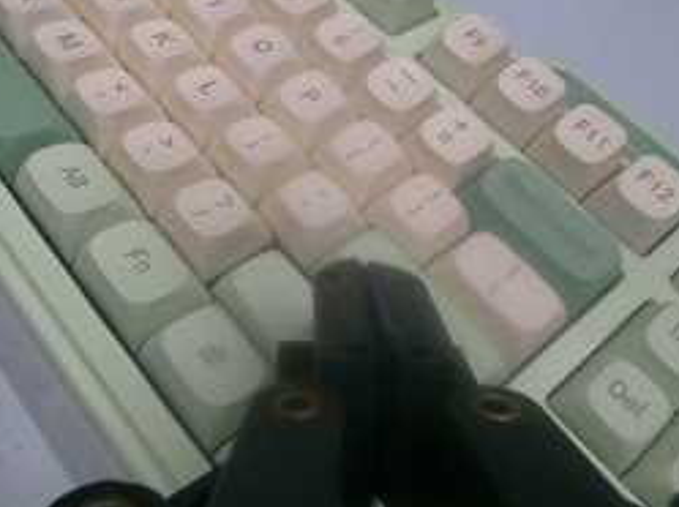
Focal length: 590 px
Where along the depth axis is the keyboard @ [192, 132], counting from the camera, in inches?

Depth: 5.1 in.

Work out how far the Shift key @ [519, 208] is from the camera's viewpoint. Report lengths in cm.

It's about 12.6 cm away.

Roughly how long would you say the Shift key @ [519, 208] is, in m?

Roughly 0.036 m at its longest.

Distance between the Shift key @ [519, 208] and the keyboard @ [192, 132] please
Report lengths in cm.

Approximately 7.3 cm.

